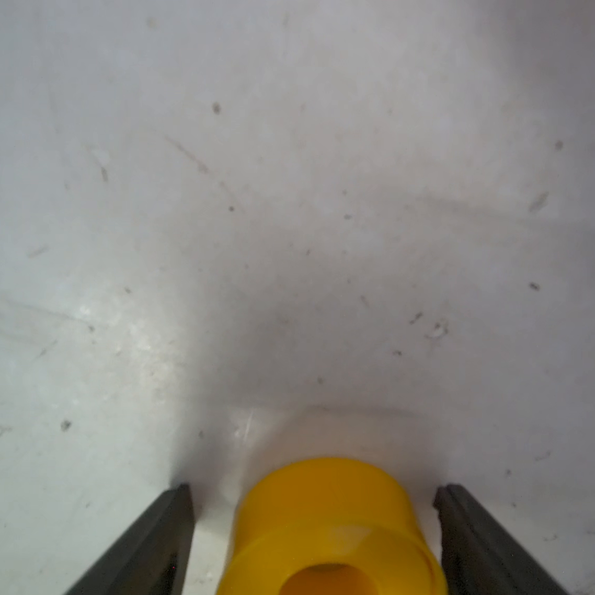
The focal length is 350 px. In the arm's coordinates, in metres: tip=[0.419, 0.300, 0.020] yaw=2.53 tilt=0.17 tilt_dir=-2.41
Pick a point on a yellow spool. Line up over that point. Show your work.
Yellow spool: pixel (344, 543)
Spot straight below the gripper: (310, 507)
Gap right in the image ≈ 0.007 m
Gap up in the image ≈ 0.005 m, after correcting for the viewing angle (in raw pixels, the point is below the landing spot)
Image right, in the arm's axes = (cos(yaw), sin(yaw)) = (cos(2.53), sin(2.53)) = (-0.819, 0.574)
Image up, in the arm's axes = (-sin(yaw), cos(yaw)) = (-0.574, -0.819)
Move = gap right × image right + gap up × image up = 0.007 × (-0.819, 0.574) + 0.005 × (-0.574, -0.819) = (-0.009, 0.000) m
New position = tip + move = (0.419, 0.300) + (-0.009, 0.000) = (0.410, 0.300) m
Distance to move = √((-0.009)² + 0.000²) = 0.009 m
Already lined up (within 0.02 m)? 0.009 < 0.02, so yes
